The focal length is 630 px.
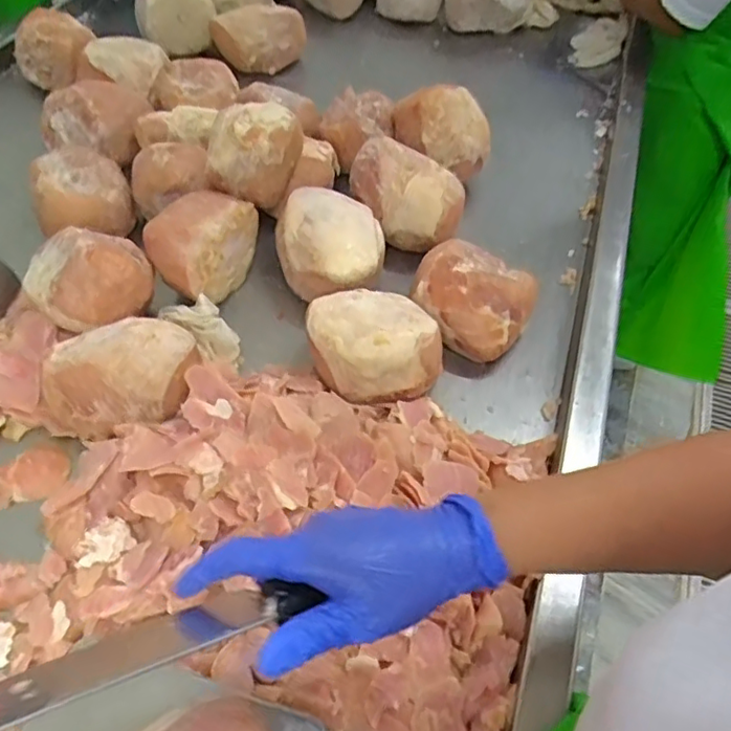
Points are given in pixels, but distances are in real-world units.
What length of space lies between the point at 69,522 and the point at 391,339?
0.340m

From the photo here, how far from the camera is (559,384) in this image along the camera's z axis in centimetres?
67.3

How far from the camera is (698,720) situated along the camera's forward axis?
0.777 ft

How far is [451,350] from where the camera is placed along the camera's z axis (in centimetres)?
71.7

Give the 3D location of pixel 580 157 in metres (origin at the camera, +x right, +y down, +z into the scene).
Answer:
(0.353, -0.341, 1.040)

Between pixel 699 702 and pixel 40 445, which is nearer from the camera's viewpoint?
pixel 699 702

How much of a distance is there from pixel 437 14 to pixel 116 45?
26.88 inches

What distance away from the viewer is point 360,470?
587mm

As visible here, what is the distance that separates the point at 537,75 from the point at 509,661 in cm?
103.0

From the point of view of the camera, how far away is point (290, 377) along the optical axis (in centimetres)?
66.6

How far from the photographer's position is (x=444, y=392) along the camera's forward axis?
0.685 m

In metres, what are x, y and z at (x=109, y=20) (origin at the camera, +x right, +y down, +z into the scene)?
(-0.508, -0.684, 1.259)

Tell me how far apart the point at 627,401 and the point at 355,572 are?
5.116 feet

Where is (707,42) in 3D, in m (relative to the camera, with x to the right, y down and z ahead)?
(0.559, -0.528, 1.037)

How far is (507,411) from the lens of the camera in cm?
67.5

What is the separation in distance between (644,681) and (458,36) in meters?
1.330

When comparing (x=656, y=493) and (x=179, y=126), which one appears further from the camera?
(x=179, y=126)

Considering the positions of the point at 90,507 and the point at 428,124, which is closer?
the point at 90,507

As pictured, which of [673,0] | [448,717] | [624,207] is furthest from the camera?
[673,0]

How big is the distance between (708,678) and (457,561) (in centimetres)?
12.5

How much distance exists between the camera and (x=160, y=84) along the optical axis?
37.84 inches

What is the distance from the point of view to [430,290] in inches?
27.46

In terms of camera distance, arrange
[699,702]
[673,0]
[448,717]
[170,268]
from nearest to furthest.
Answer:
[699,702]
[448,717]
[170,268]
[673,0]
